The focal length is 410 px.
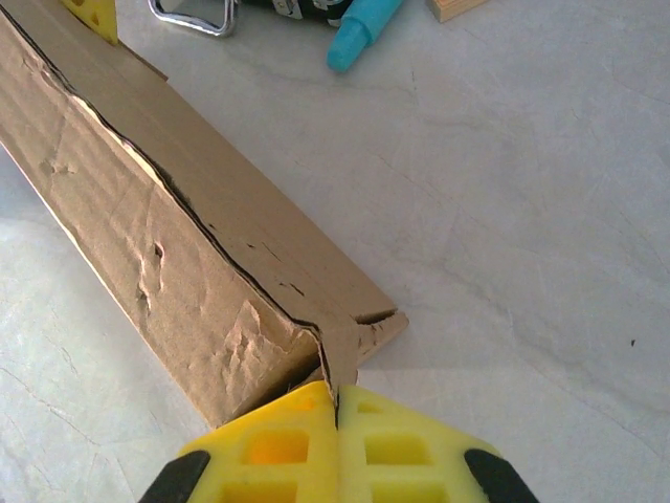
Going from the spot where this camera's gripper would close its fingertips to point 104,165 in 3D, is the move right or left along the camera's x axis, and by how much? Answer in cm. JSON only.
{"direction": "left", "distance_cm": 8.2}

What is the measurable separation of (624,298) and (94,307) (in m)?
0.38

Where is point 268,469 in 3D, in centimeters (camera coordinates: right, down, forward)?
(-0.9, 3.2, 6.0)

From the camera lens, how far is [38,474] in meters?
0.30

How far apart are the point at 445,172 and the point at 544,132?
7.5 cm

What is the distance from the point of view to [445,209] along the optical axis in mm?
292

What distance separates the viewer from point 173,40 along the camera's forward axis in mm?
395

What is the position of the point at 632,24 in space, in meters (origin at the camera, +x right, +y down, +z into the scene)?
(0.223, -0.168, 0.301)

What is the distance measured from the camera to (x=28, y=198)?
377 millimetres

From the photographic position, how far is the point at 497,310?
26.6 cm

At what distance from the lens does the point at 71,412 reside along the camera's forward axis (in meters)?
0.31

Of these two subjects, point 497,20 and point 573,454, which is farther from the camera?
point 497,20

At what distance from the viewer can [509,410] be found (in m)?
0.25

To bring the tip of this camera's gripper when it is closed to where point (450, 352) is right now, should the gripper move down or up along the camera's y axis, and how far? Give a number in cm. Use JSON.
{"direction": "down", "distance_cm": 2.9}

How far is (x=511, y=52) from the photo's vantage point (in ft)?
1.03

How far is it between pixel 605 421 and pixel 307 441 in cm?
24.3

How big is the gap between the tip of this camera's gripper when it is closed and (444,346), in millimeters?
190

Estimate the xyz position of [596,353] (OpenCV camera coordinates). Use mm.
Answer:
(161, 61, 247)

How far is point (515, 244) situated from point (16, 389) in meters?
0.39

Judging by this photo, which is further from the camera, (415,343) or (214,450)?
(415,343)

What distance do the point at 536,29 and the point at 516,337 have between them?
0.781 feet

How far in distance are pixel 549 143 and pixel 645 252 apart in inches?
3.72

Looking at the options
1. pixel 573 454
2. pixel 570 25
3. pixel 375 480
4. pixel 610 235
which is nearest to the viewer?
pixel 375 480

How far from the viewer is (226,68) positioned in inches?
14.60

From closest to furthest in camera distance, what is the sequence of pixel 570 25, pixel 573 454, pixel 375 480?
pixel 375 480 < pixel 573 454 < pixel 570 25

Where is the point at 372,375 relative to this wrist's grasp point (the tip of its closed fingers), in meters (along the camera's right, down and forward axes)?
(0.026, 0.046, 0.178)

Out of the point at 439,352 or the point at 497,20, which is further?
the point at 497,20
